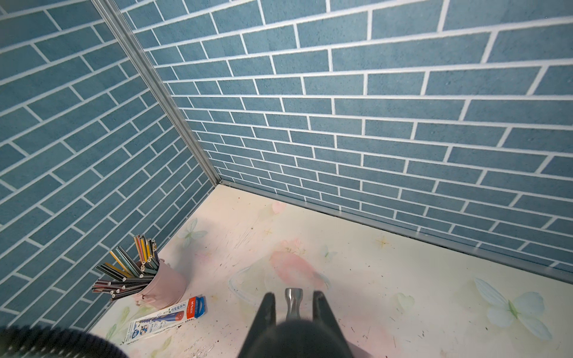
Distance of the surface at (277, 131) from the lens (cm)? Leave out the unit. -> 54.6
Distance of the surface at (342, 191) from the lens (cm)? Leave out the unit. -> 58.2
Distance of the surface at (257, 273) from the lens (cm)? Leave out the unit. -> 55.3
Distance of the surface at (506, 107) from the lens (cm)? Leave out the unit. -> 29.6
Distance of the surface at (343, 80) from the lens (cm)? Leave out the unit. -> 37.7
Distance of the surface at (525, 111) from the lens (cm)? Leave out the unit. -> 28.9
